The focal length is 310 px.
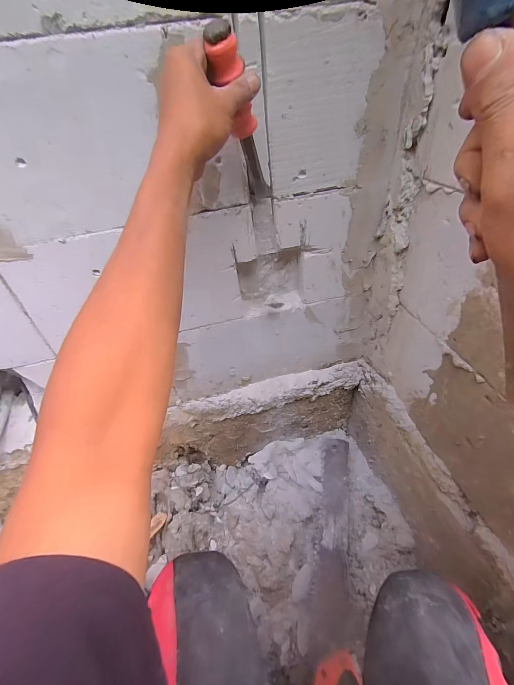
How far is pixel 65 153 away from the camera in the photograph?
15.06 inches

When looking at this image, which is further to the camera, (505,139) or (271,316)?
(271,316)

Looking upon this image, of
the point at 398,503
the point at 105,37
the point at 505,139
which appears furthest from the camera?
the point at 398,503

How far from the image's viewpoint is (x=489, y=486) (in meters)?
0.432

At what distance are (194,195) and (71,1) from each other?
21.1cm

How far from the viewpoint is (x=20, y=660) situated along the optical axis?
12.3 cm

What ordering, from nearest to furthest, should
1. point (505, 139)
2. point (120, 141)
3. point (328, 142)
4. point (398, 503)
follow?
point (505, 139)
point (120, 141)
point (328, 142)
point (398, 503)

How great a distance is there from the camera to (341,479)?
0.732 meters

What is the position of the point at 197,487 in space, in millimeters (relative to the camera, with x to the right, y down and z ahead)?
(-143, 347, 744)

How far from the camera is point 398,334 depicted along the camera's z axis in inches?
22.96

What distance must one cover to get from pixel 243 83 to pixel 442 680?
0.630 m

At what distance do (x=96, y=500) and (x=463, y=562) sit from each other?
58.4cm

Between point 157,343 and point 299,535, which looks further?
point 299,535

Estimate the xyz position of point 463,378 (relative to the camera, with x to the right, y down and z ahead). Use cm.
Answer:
(29.7, 5.2, 44.9)

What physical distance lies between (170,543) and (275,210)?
70.9 centimetres

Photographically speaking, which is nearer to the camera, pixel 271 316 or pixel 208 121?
pixel 208 121

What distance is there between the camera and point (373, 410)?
0.703 meters

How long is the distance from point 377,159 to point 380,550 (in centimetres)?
74.3

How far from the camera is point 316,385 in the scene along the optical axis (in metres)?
0.723

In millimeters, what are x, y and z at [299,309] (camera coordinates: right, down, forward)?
(85, -65, 614)

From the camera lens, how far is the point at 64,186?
0.403 meters

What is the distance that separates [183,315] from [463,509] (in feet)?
1.824

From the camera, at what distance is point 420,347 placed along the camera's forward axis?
1.732ft
